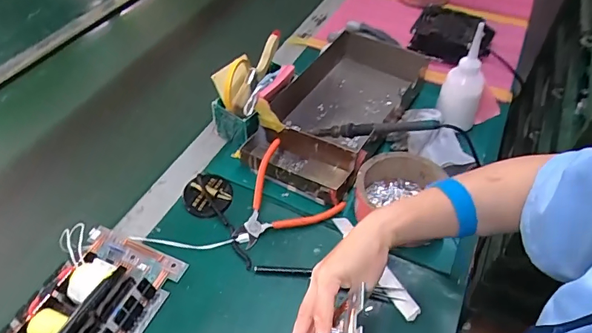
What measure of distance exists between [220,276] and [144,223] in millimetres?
133

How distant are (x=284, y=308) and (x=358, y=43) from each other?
52.3cm

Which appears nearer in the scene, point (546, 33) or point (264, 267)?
point (264, 267)

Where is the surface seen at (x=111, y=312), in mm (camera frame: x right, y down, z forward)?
(-210, 166, 499)

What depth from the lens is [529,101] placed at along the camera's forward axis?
105.7cm

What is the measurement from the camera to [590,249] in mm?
313

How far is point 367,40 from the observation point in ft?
2.68

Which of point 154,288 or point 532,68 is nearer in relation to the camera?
point 154,288

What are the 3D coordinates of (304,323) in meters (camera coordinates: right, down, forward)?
(0.008, 0.146, 0.405)

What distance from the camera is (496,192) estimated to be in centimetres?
42.4

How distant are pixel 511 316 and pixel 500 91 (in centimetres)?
58.3

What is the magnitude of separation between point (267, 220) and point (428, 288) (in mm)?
223

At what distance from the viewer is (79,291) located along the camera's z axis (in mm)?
476

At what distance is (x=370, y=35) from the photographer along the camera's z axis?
0.80 meters

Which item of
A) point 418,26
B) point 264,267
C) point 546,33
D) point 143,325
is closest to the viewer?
point 143,325

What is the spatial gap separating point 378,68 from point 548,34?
51.7 cm

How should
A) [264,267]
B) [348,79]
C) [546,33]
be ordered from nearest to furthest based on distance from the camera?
1. [264,267]
2. [348,79]
3. [546,33]

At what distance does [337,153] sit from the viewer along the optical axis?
0.60 m

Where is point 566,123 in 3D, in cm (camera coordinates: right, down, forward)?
(51.0, -8.1, 82.6)

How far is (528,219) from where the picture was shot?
383 millimetres

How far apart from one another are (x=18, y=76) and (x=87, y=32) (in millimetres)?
173

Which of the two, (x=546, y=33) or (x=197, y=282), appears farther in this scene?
(x=546, y=33)

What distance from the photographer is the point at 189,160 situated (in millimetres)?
657
